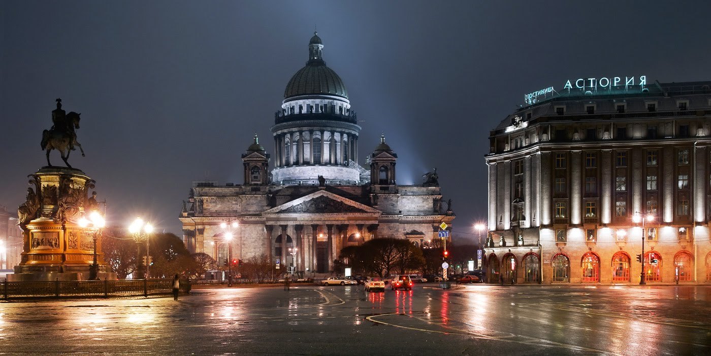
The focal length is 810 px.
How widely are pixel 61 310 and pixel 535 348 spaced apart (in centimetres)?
2320

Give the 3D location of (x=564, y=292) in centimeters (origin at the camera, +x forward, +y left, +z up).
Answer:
(6353, -1635, -894)

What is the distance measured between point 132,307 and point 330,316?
35.6 ft

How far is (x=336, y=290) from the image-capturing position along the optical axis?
2928 inches

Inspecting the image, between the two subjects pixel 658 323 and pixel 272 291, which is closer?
pixel 658 323

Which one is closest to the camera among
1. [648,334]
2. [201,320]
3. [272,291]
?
[648,334]

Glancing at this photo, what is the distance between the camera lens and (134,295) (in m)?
49.5

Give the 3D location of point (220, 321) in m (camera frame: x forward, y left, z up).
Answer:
(31.94, 5.29, -5.63)

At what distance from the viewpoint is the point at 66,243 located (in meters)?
44.8

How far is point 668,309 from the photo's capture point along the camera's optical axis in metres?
39.3

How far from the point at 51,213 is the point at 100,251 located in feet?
22.8

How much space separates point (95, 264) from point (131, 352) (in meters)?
25.6

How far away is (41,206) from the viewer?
44.1 m

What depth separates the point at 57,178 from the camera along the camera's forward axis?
145ft

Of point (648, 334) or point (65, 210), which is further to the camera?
point (65, 210)

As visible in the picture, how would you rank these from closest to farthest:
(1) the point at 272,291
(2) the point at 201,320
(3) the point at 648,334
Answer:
1. (3) the point at 648,334
2. (2) the point at 201,320
3. (1) the point at 272,291

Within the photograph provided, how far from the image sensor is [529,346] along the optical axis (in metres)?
23.7

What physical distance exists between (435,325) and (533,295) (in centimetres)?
3009

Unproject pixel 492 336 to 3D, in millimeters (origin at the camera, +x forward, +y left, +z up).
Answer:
(26219, -4408, -5095)

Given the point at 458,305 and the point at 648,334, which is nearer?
the point at 648,334

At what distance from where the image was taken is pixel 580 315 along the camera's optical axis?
35.7 metres

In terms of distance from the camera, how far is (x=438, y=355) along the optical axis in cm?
2161

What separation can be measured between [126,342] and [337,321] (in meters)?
10.3
